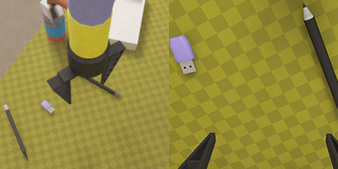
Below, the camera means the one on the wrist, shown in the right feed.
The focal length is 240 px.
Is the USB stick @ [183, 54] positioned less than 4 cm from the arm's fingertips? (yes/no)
no

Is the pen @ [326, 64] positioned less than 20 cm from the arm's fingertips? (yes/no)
yes

